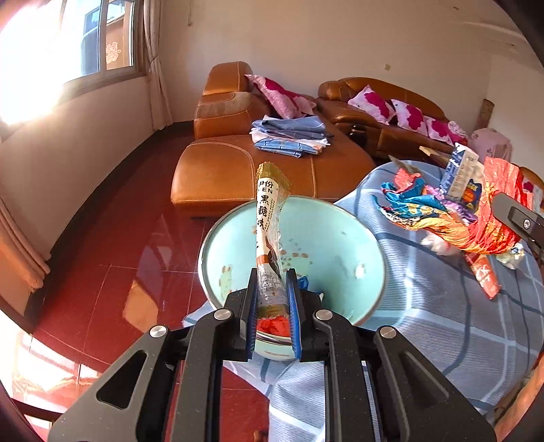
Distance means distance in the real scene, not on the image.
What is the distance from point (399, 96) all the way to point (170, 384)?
9.752 ft

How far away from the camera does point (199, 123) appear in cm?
105.1

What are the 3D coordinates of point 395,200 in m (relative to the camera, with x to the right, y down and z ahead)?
(0.192, -0.036, 0.287)

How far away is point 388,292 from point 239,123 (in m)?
1.117

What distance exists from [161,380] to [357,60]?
304.8 centimetres

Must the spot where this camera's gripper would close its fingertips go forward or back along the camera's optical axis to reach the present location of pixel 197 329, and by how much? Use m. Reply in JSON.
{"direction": "back", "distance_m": 0.066}

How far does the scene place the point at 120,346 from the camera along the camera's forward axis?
0.566 meters

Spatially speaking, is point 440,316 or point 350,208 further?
point 350,208

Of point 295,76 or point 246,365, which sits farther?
point 295,76

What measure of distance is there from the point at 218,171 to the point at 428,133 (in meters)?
2.505

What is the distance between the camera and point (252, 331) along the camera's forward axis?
0.072 metres

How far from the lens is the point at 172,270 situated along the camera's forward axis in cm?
88.2

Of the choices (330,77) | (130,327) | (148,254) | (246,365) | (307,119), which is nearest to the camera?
(246,365)

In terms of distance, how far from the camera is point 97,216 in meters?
1.115

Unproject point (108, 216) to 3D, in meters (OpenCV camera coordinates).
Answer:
(-1.125, -0.047, 1.126)

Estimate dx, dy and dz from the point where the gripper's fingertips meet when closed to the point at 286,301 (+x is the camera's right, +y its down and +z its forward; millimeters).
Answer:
(7, 3, -33)

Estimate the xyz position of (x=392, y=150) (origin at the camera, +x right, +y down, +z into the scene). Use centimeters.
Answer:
(118.1, -71.6, 172.7)

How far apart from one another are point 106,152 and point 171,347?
1.934 metres

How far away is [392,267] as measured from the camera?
0.219 meters

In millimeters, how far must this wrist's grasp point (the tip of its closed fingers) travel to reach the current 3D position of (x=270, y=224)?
36

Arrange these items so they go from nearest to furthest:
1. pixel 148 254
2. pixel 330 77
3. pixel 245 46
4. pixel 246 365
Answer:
1. pixel 246 365
2. pixel 148 254
3. pixel 245 46
4. pixel 330 77

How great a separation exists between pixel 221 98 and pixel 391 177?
1115 mm

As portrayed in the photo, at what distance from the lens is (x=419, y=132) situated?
181.7 cm

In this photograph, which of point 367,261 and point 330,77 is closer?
point 367,261

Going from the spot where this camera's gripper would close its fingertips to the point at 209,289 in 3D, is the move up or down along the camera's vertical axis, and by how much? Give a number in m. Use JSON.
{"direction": "down", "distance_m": 0.030}

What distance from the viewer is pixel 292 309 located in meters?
0.080

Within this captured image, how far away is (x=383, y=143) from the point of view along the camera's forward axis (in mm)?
1699
